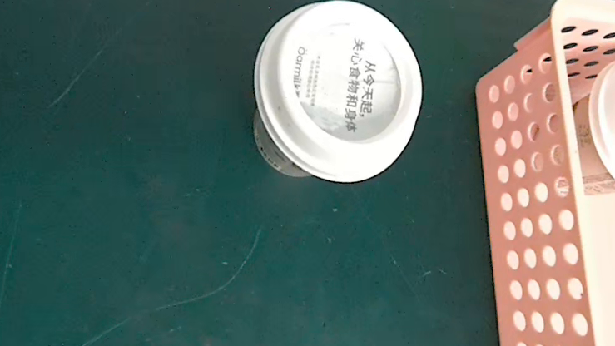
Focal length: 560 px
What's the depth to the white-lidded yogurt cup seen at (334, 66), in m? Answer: 0.238 meters
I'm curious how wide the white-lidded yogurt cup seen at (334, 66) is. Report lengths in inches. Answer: 2.8 inches
